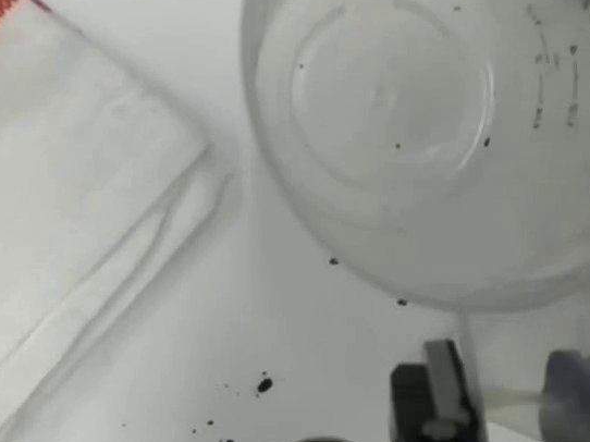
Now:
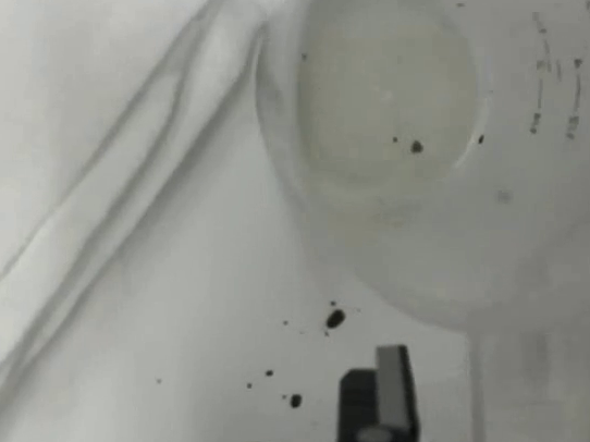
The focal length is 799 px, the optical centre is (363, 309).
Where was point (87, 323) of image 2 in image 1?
[75, 381]
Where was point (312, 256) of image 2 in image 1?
[253, 339]
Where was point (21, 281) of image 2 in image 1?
[31, 353]
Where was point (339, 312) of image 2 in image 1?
[268, 380]
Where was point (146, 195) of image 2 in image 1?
[130, 293]
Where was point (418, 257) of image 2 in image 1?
[333, 346]
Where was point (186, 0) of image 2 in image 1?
[174, 161]
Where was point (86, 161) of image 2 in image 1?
[88, 269]
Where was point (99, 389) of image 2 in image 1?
[80, 430]
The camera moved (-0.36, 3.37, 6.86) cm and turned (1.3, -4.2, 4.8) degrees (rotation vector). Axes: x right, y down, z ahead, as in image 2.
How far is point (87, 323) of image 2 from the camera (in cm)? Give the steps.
Same point in image 1: (75, 381)
Lens distortion: small
With the camera's turn undone = (75, 381) rotated by (-1.3, 4.2, -4.8) degrees = (146, 418)
Shift in y = 418 − 323 = 95 px
Pixels from centre = 418 − 309 = 109 px
Depth = (focal length × move down − pixels from centre × move ahead) / shift = (799 × 3.37 − 109 × 6.86) / 95 = (2692.63 − 747.74) / 95 = 1944.89 / 95 = 20.5 cm
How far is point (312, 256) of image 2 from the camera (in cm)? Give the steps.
Same point in image 1: (253, 339)
Lens distortion: small
With the camera's turn undone = (253, 339) rotated by (-1.3, 4.2, -4.8) degrees = (316, 363)
Shift in y = 363 − 256 = 107 px
Pixels from centre = 363 − 309 = 54 px
Depth = (focal length × move down − pixels from centre × move ahead) / shift = (799 × 3.37 − 54 × 6.86) / 107 = (2692.63 − 370.44) / 107 = 2322.19 / 107 = 21.7 cm
